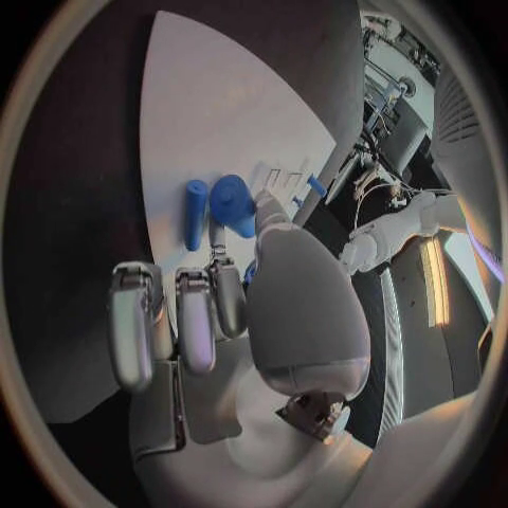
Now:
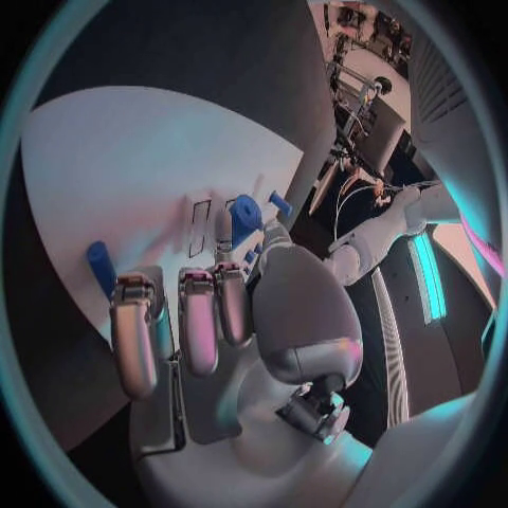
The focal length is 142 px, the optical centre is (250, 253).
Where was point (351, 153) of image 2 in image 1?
[373, 150]
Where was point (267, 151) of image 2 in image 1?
[314, 138]
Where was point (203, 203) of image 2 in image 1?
[274, 170]
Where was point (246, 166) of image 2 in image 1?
[300, 148]
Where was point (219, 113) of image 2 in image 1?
[295, 101]
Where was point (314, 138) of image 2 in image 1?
[345, 131]
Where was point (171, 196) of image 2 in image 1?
[252, 158]
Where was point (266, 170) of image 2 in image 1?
[310, 154]
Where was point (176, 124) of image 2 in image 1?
[270, 100]
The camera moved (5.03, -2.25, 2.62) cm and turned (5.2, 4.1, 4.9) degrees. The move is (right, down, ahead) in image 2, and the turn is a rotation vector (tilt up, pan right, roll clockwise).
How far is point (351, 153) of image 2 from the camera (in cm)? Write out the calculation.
In image 1: (373, 150)
Lens distortion: too large to triangulate
Depth ≈ 60.6 cm
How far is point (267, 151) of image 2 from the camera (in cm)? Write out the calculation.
In image 1: (314, 138)
Lens distortion: too large to triangulate
Depth ≈ 16.8 cm
